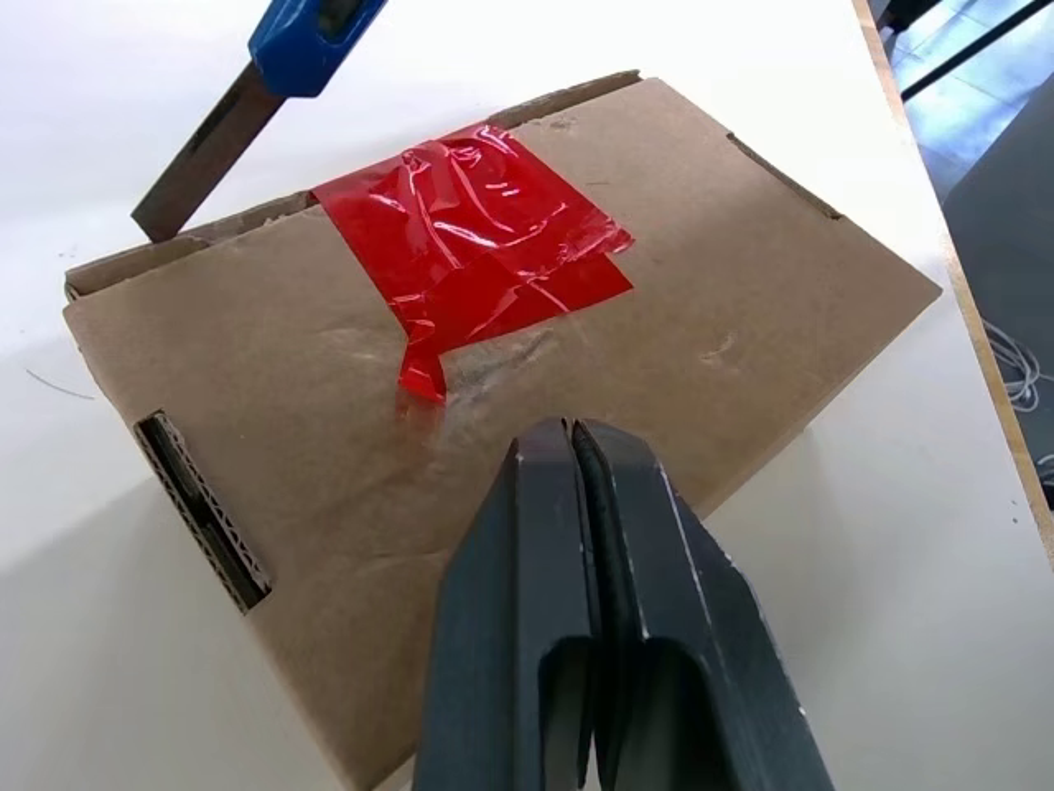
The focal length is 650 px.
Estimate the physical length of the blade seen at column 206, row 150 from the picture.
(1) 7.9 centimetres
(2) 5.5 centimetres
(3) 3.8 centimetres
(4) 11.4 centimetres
3
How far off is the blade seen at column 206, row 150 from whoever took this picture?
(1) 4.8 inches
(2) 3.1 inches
1
